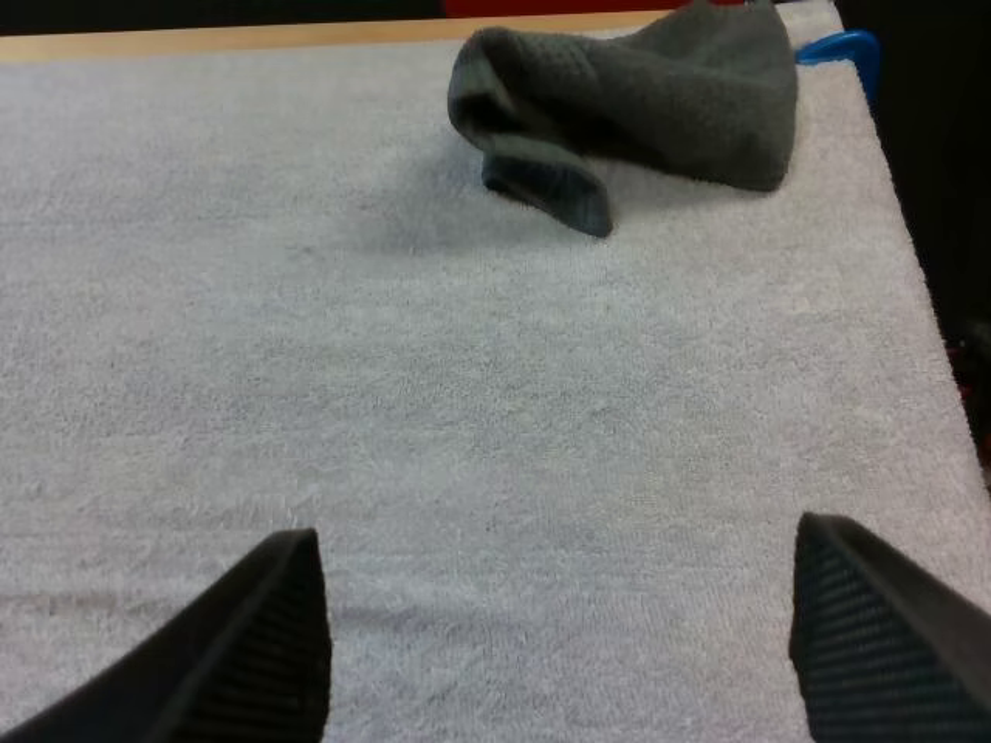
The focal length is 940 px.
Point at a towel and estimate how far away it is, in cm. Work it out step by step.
Position in the image: (689, 96)
Edge pixels: (471, 142), (795, 99)
Size in pixels = √((795 − 471)² + (142 − 99)²) = 327 px
Real size ≈ 18.5 cm
Depth = focal length × real size ÷ size in pixels = 940 × 18.5 ÷ 327 = 53.2 cm
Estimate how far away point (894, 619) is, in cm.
9.2
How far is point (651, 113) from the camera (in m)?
0.50
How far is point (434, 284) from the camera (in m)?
0.49
